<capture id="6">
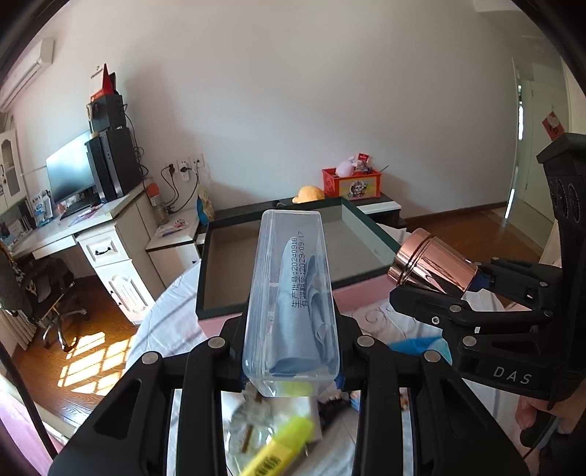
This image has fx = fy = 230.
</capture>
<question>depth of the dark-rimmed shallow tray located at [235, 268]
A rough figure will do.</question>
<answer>375 millimeters</answer>
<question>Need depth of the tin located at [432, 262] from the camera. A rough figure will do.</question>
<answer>118 millimeters</answer>
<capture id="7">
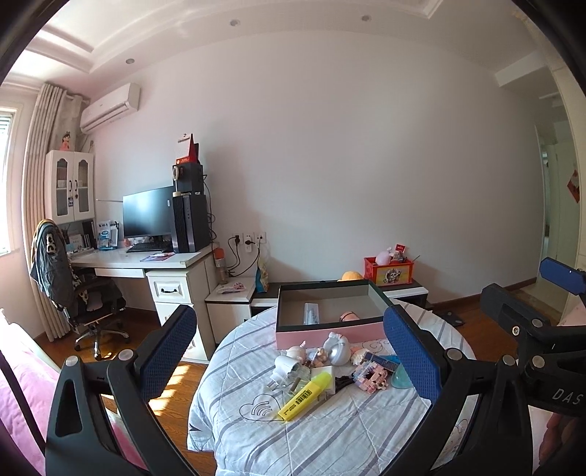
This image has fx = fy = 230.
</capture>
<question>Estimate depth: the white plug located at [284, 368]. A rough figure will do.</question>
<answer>333 millimeters</answer>
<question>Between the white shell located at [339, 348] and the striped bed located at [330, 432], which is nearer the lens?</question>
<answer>the striped bed</answer>
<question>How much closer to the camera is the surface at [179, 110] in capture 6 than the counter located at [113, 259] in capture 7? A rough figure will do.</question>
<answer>248 millimeters</answer>
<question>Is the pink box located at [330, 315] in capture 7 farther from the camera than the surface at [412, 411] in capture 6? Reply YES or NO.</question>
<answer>YES</answer>
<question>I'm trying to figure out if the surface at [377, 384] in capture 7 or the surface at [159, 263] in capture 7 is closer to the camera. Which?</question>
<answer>the surface at [377, 384] in capture 7</answer>
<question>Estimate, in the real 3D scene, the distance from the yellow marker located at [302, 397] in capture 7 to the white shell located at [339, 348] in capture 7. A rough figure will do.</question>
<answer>127 millimeters</answer>
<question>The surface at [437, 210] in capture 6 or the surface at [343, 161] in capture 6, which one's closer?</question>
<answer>the surface at [343, 161] in capture 6</answer>
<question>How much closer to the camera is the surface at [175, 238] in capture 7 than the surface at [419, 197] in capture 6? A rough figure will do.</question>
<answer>337 millimeters</answer>
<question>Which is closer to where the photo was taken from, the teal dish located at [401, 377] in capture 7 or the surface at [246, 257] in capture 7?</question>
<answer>the teal dish located at [401, 377] in capture 7</answer>
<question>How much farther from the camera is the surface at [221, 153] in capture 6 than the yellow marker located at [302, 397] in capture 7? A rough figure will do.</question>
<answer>967 millimeters</answer>
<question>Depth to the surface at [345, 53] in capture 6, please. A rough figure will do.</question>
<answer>1029 millimeters</answer>
